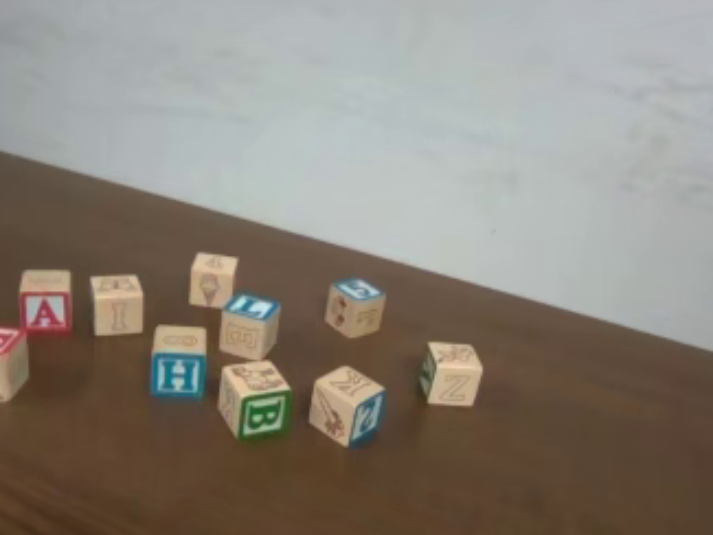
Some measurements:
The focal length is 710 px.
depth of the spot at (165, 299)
0.518 m.
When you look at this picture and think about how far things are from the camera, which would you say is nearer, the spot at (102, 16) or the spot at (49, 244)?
The spot at (49, 244).
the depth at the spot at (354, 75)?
0.608 m.
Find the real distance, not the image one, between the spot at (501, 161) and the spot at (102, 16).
0.386 m.
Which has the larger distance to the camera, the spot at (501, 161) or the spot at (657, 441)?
The spot at (501, 161).
